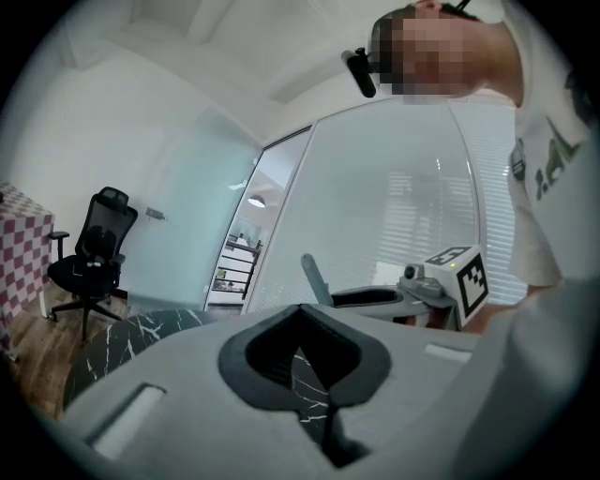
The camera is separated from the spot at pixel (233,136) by 59 inches.
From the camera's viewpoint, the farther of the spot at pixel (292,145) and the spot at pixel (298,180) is the spot at pixel (292,145).
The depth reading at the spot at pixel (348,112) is 37 inches.
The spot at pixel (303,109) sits 57 inches from the camera.
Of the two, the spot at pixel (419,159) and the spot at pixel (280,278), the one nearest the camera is the spot at pixel (419,159).
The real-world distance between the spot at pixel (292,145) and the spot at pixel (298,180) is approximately 34 inches.
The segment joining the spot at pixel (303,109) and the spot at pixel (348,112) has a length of 35 inches.
